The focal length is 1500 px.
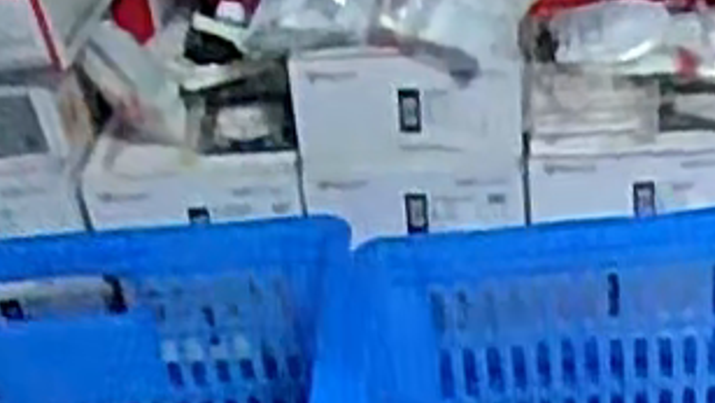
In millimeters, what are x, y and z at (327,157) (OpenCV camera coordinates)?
(-23, -34, 1175)

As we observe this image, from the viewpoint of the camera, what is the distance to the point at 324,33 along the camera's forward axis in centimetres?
109.5

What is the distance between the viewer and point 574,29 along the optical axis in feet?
3.85

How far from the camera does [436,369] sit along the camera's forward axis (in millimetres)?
1160

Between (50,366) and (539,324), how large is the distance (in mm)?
374

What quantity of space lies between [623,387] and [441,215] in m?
0.20

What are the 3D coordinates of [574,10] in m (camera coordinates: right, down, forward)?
(0.170, -0.150, 1.177)

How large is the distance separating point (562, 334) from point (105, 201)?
378mm

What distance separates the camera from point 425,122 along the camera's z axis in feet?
3.75

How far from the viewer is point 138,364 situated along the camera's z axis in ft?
3.83

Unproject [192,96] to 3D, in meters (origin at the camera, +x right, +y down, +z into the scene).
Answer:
(-0.130, -0.083, 1.202)

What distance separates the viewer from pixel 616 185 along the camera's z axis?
1.19 m

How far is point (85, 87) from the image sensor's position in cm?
116.7

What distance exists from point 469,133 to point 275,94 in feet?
0.50

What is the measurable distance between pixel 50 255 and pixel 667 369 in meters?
0.48

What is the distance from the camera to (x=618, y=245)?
1.09 meters

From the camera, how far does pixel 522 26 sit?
1164 mm

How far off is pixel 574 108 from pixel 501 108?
0.216 ft
